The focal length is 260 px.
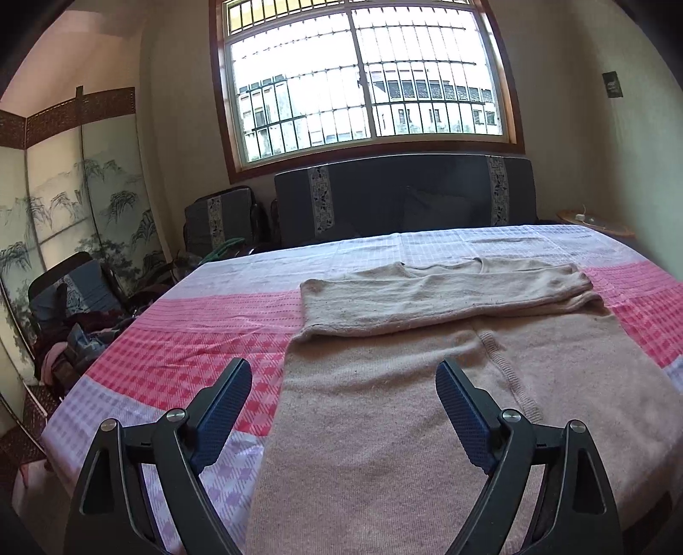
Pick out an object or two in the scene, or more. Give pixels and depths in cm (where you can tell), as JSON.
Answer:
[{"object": "beige knit sweater", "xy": [384, 427], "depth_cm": 19.7}, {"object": "small side table", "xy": [593, 220]}, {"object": "dark sofa", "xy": [406, 200], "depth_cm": 128.1}, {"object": "painted folding screen", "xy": [64, 214]}]

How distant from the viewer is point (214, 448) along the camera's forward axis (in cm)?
6.8

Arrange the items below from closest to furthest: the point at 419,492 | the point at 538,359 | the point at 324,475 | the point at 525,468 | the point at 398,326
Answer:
the point at 525,468 → the point at 419,492 → the point at 324,475 → the point at 538,359 → the point at 398,326

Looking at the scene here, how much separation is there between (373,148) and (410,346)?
1.46 meters

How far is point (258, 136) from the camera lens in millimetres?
1657

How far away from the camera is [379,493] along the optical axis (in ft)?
0.47

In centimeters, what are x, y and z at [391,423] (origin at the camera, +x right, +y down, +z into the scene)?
(4.1, 11.4, 19.8)

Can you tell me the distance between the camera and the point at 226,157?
1.53m

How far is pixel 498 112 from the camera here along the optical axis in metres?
1.26

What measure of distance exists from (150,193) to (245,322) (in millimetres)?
1917

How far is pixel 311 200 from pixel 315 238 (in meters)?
0.22

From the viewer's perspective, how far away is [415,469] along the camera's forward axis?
15.5 cm

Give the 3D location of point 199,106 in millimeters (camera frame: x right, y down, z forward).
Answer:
(-1040, -1324, 1349)

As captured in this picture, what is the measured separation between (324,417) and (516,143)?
1854 millimetres

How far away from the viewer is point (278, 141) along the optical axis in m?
1.67

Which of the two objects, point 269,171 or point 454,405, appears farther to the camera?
point 269,171

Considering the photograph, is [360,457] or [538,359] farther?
[538,359]

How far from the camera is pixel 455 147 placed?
133.3cm
